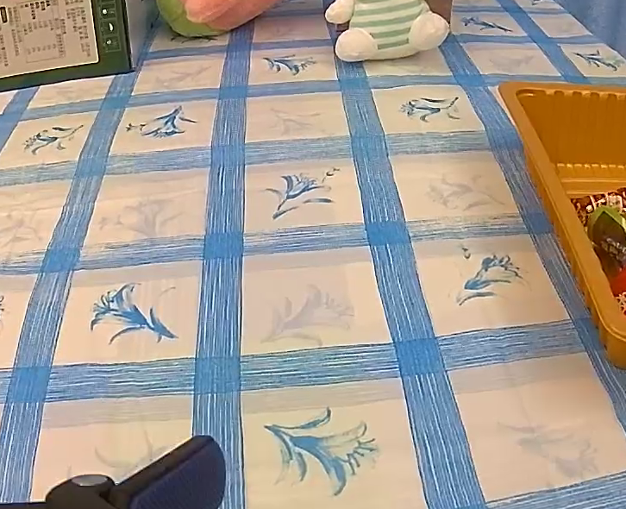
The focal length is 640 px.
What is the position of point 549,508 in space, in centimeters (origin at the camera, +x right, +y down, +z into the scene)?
(11.6, 12.9, 29.2)

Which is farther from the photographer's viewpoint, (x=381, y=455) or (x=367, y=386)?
(x=367, y=386)

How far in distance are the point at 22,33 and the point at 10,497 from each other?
1.658 ft

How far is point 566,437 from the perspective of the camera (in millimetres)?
322

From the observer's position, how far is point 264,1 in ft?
2.35

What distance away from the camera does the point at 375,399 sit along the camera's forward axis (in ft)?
1.16

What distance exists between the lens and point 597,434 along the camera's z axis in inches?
12.66

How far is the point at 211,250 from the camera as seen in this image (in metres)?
0.45

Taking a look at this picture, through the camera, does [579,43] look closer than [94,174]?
No

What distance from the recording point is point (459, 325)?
0.39 meters

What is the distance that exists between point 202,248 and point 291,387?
0.14 m

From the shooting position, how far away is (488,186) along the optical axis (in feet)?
1.63

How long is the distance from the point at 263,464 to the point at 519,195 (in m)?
0.30

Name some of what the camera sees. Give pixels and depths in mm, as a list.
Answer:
- green box (53,8): 612 mm

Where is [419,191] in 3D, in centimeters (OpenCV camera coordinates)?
(8.2, -5.0, 49.5)

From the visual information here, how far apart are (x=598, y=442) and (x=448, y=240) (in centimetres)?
18.5

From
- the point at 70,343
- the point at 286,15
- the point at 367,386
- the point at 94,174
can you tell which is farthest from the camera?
the point at 286,15

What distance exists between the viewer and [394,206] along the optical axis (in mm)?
483
